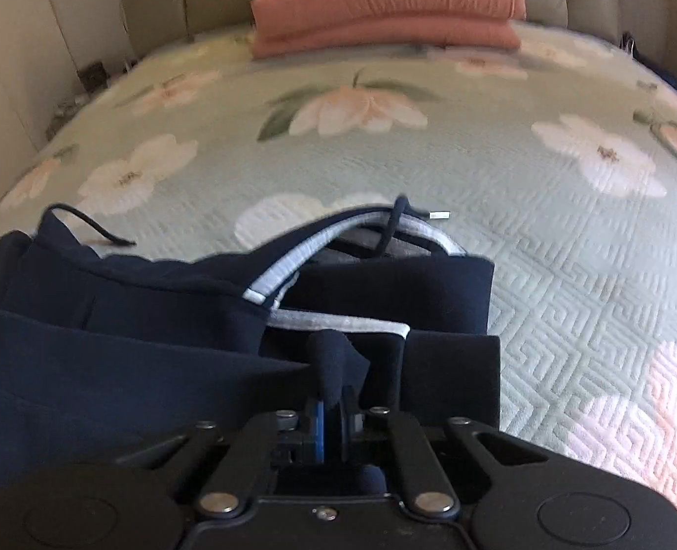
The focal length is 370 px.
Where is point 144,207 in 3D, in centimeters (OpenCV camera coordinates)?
(-21.7, -8.0, 36.9)

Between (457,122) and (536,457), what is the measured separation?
1.424 feet

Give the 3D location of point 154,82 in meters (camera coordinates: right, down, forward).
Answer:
(-0.456, -0.501, 0.756)

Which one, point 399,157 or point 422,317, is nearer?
point 422,317

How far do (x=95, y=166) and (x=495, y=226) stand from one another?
567mm

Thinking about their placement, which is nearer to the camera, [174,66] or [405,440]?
[405,440]

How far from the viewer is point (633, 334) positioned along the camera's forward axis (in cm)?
20.8

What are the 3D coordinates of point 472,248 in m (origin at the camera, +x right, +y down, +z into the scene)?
(0.105, -0.022, 0.276)

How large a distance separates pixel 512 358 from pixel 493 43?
2.512 feet

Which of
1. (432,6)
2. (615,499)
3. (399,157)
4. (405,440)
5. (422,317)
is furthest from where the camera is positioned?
(432,6)

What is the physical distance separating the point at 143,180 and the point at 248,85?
0.302m

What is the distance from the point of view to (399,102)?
467 millimetres

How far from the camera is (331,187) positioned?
1.131 ft

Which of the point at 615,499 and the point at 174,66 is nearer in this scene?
the point at 615,499

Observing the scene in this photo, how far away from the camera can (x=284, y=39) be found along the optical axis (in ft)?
2.242

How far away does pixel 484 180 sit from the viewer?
33.4cm

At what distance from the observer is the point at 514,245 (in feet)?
0.900

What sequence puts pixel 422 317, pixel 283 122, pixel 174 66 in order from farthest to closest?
pixel 174 66 → pixel 283 122 → pixel 422 317

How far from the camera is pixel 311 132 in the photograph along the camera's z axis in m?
0.427

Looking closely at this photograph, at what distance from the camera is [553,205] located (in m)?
0.305

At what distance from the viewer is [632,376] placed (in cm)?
18.8

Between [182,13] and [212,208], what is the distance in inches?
47.26

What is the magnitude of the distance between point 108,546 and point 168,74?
102.0 cm
